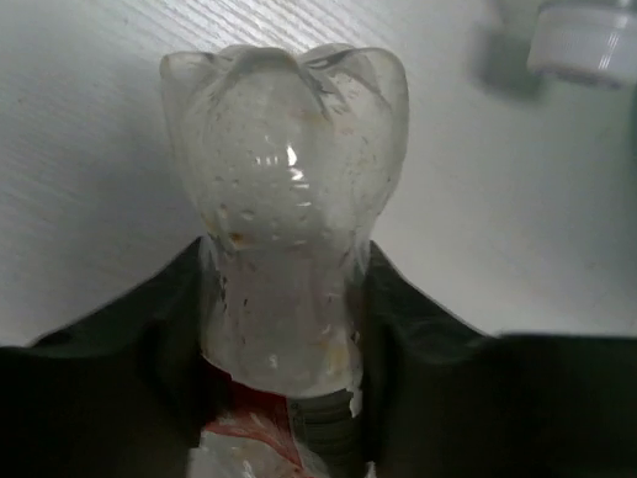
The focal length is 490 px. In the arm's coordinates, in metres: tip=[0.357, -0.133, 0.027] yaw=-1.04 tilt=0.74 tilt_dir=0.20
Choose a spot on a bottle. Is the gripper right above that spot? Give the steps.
Bottle: pixel (291, 144)
Where the gripper would land: (287, 250)
Error right in the picture: about -0.007 m
Error up in the picture: about 0.035 m
Picture right, in the arm's axes = (cos(yaw), sin(yaw)) = (cos(-1.04), sin(-1.04)) = (0.506, -0.862)
Picture up, in the arm's axes = (-sin(yaw), cos(yaw)) = (0.862, 0.506)
Move = error right * picture right + error up * picture up = -0.007 * (0.506, -0.862) + 0.035 * (0.862, 0.506) = (0.027, 0.024) m
Target = tip + move = (0.357, -0.133) + (0.027, 0.024) = (0.384, -0.109) m
Distance to move = sqrt(0.027^2 + 0.024^2) = 0.036 m
Lined up (within 0.02 m)? 0.036 >= 0.02, so no
